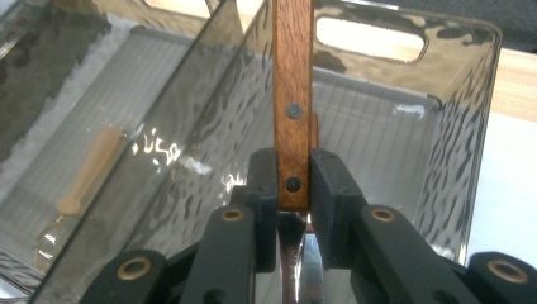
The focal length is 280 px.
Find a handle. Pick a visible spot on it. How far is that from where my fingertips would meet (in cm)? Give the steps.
Where the fingertips would meet: at (289, 168), depth ~ 11.2 cm
Handle: at (101, 155), depth ~ 23.7 cm
Forward = object depth - fingertip depth = 23.7 - 11.2 = 12.5 cm
Right of the fingertips ~ -15.3 cm
Down from the fingertips ~ -0.4 cm
Distance = sqrt(forward**2 + right**2 + down**2) = sqrt(12.5**2 + (-15.3)**2 + (-0.4)**2) = 19.8 cm
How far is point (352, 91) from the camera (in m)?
0.249
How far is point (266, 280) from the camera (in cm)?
19.6
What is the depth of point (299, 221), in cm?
9.0
